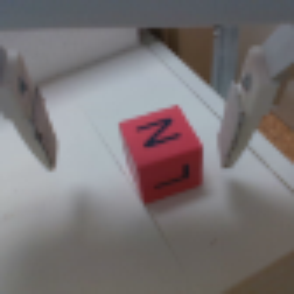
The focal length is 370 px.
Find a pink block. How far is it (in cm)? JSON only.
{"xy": [166, 152], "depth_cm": 17.8}
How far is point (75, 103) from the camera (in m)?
0.260
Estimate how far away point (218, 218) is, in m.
0.193
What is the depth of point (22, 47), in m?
0.255
